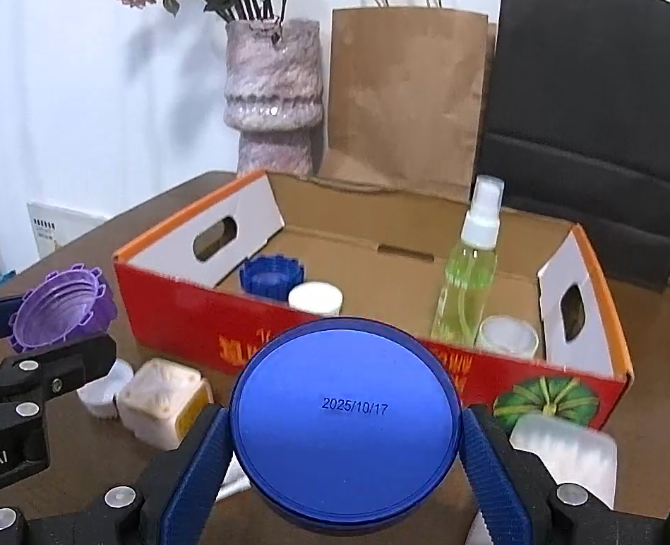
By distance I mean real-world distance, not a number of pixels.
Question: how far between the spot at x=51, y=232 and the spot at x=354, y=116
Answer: 95.4 cm

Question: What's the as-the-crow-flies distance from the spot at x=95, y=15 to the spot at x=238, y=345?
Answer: 82.9 cm

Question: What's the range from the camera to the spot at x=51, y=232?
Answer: 102.3 cm

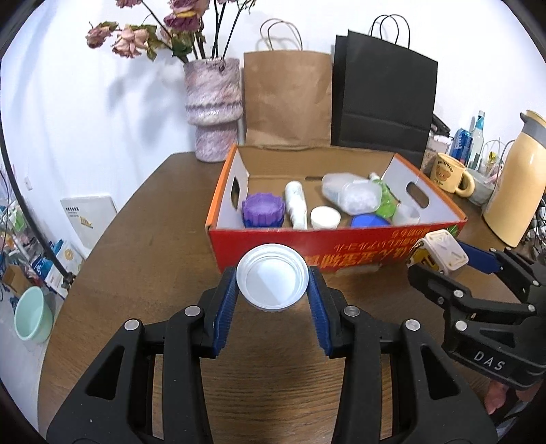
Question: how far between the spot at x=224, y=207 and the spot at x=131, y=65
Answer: 56.2 cm

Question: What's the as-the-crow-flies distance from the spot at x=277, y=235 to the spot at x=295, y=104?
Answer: 36.3 cm

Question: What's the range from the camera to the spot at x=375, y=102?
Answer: 37.1 cm

